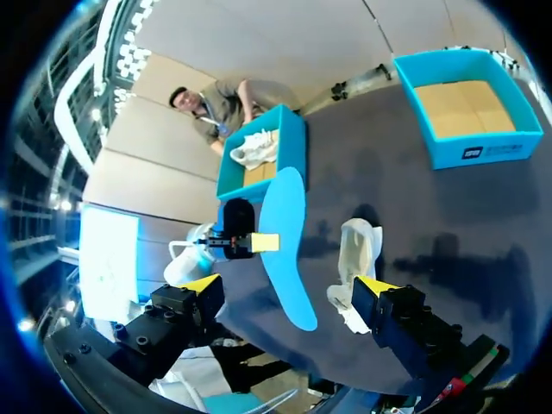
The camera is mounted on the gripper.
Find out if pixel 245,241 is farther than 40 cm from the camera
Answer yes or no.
No.
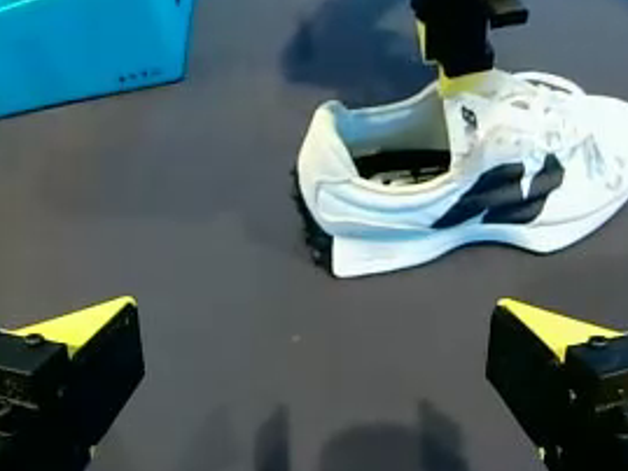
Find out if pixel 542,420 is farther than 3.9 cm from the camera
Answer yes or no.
Yes.
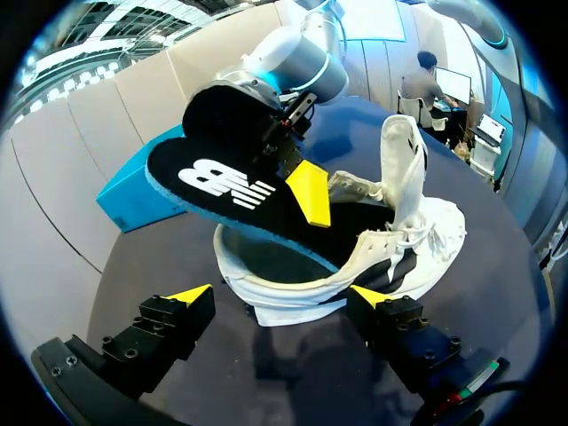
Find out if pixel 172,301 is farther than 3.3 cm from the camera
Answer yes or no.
Yes.
